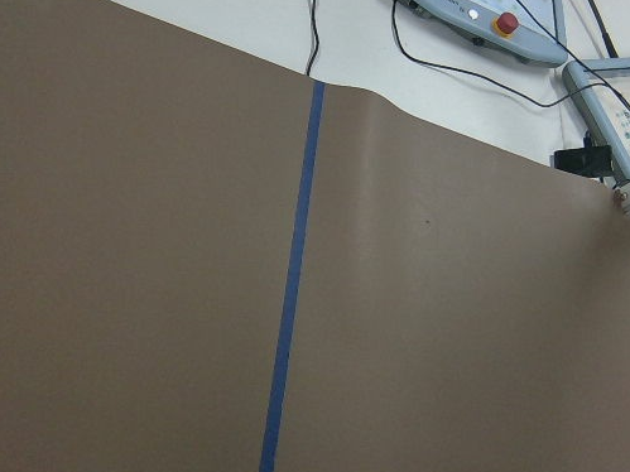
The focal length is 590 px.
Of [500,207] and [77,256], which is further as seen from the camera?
[500,207]

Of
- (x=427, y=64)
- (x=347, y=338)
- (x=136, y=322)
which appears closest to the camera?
(x=136, y=322)

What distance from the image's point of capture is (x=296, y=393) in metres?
0.421

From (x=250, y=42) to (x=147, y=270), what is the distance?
361 mm

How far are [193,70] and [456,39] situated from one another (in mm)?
465

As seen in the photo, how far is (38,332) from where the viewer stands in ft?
1.232

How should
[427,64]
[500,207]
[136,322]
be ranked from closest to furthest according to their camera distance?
[136,322], [500,207], [427,64]

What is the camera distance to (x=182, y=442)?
1.249 ft

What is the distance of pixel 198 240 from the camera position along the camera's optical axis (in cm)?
44.1

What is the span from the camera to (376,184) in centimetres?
52.6

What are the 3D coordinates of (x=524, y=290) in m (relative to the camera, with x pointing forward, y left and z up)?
(0.543, -0.196, -0.051)

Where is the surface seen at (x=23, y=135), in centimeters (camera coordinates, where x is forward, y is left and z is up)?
(42.3, 20.5, 7.1)

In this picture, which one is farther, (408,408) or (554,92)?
(554,92)

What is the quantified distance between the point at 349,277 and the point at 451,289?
9.9cm

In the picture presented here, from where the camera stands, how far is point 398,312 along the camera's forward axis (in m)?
0.481

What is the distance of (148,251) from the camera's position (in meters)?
0.423

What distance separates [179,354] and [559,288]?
36.6 centimetres

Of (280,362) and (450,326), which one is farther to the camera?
(450,326)

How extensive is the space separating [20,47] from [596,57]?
2.806 ft

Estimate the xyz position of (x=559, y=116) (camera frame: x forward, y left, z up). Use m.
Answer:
(0.844, -0.358, 0.175)

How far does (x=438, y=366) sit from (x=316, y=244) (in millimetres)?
141

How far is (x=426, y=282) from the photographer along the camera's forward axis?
504mm

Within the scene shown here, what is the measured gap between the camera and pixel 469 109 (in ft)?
2.545
